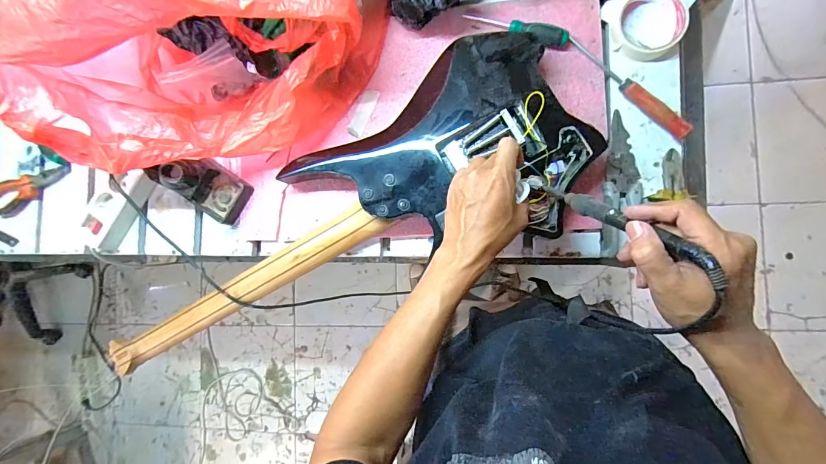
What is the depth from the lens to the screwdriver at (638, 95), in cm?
49.5
